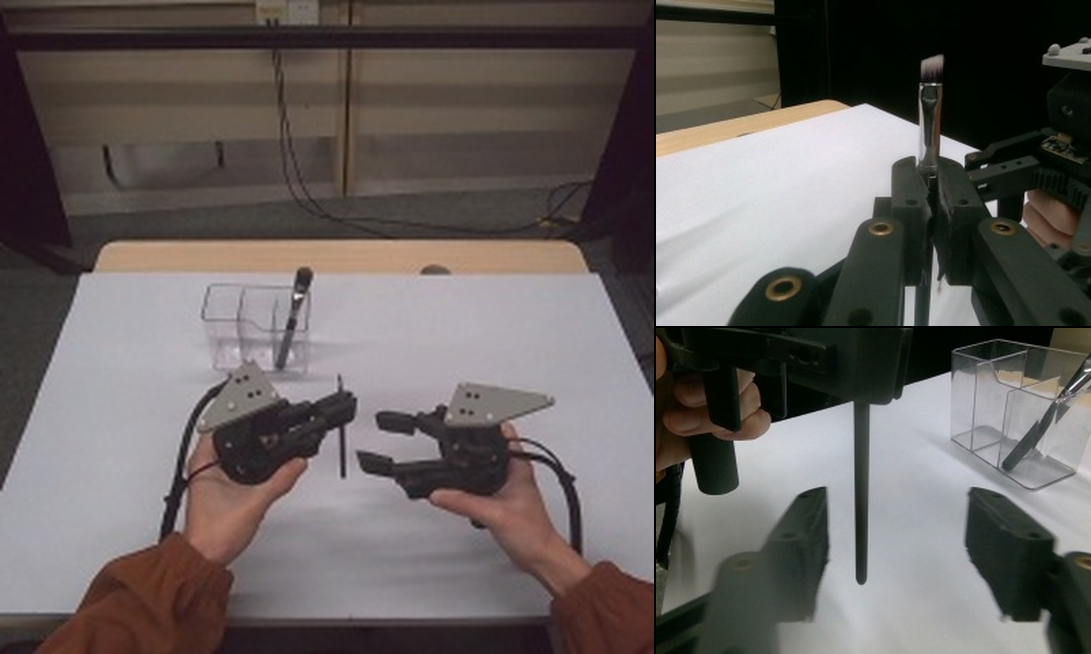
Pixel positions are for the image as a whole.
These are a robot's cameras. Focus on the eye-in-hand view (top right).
Between the spot at (948, 173) and the spot at (825, 225), the one closer to the camera is the spot at (948, 173).
Of the brush at (931, 115) and the spot at (871, 145), the shallower in depth is the brush at (931, 115).
Comparing the spot at (825, 69) and the spot at (907, 72), the smaller distance from the camera belongs to the spot at (907, 72).
A string stretched from the spot at (825, 69) to the brush at (931, 115) would measure 144.0 cm.
Looking through the camera, the spot at (791, 75) is about 136.3 cm away.
The scene depth at the spot at (743, 30) is 152.5 cm.
A string stretched from the spot at (743, 30) to the spot at (791, 75) would measure 41.9 cm.
